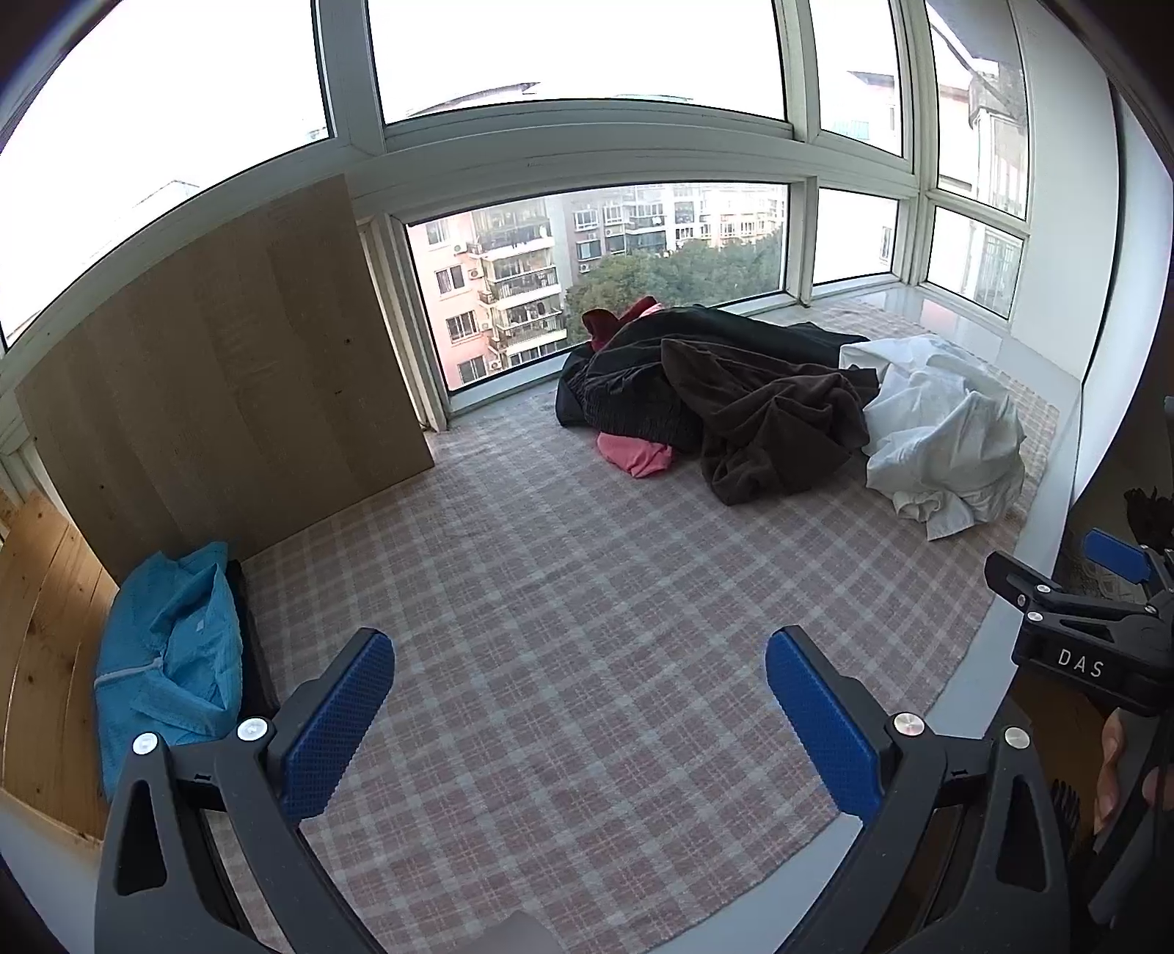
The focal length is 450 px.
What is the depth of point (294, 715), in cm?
6.8
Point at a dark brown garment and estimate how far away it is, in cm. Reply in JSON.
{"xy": [780, 425], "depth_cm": 46.0}
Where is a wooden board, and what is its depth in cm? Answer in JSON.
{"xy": [234, 398], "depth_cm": 41.3}
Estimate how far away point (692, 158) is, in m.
0.577
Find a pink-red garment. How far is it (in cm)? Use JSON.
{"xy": [633, 455], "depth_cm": 54.4}
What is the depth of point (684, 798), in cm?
27.3
